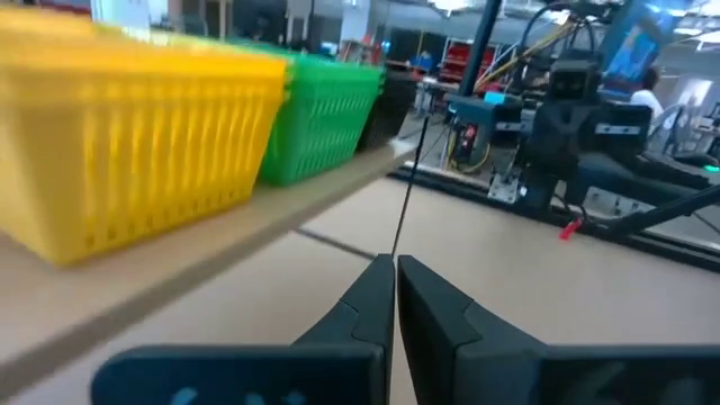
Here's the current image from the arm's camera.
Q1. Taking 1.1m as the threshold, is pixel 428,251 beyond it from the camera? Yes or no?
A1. No

